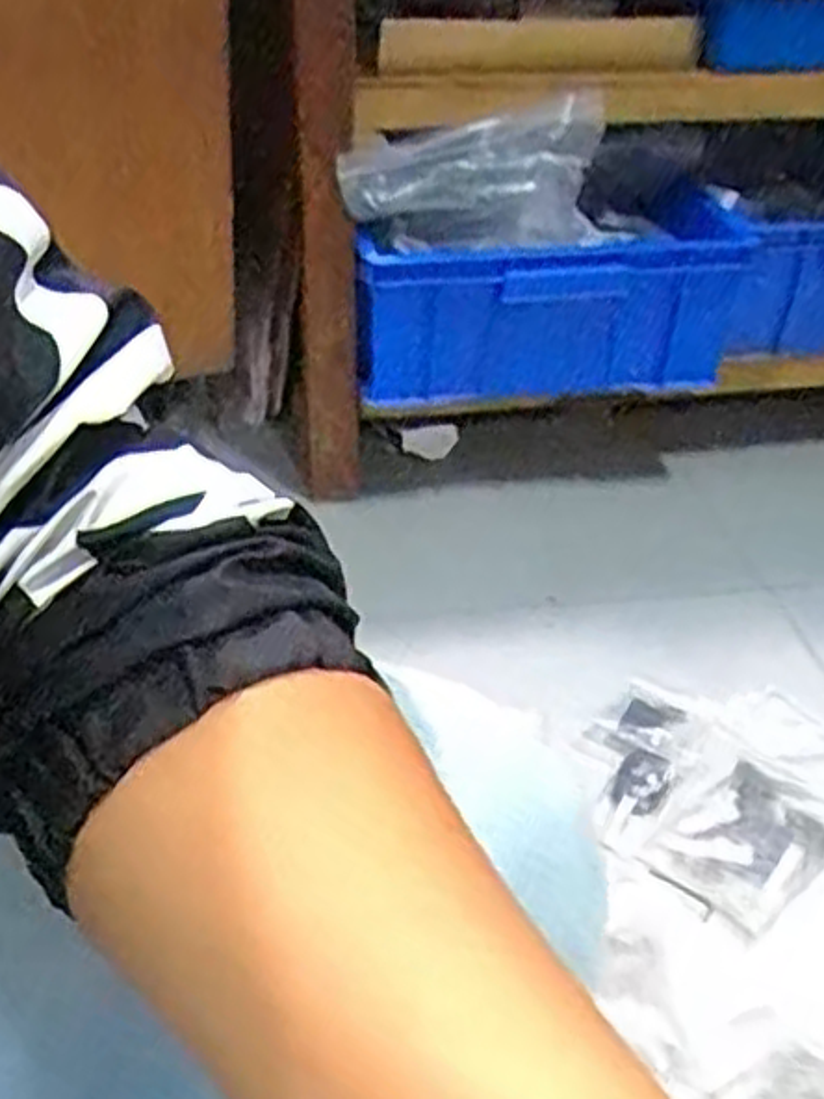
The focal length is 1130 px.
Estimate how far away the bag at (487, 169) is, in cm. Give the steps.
Opposite edges: (339, 191), (604, 128)
True span: about 22.1 cm
Span in pixels = sqrt((604 - 339)^2 + (191 - 128)^2) = 272 px
Distance = focal length * true span / span in pixels = 1130 * 22.1 / 272 = 91.8 cm
